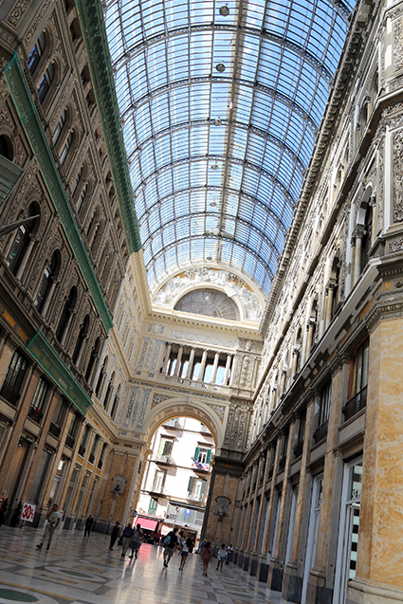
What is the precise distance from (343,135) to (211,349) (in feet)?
90.8

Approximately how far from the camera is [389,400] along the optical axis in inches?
377

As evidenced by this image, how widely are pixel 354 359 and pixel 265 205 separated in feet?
98.7

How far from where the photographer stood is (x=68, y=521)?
31099 millimetres

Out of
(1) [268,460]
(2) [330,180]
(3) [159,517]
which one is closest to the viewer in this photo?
(2) [330,180]

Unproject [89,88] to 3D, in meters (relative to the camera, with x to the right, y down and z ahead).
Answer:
(-4.65, -8.86, 20.78)

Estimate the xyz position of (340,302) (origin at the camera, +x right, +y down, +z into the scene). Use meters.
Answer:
(3.85, 0.03, 13.95)

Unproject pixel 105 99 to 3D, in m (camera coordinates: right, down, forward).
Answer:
(-4.25, -9.00, 22.19)

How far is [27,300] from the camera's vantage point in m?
18.4

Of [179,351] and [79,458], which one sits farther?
[179,351]

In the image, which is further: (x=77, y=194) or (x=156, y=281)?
(x=156, y=281)

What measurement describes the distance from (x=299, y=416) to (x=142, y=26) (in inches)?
850

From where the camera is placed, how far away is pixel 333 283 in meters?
16.4

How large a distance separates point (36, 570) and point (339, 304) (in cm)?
976

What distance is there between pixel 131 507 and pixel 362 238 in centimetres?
3389

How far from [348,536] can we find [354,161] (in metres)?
10.1

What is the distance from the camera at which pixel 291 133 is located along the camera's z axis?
3339 centimetres

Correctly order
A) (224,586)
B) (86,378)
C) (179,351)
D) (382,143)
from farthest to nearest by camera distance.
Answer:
(179,351), (86,378), (224,586), (382,143)

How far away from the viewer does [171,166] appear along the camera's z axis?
3914 centimetres

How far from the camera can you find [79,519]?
111 feet

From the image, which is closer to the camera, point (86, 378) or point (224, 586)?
point (224, 586)

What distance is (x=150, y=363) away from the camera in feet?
144

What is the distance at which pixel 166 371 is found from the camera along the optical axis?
44.4 meters
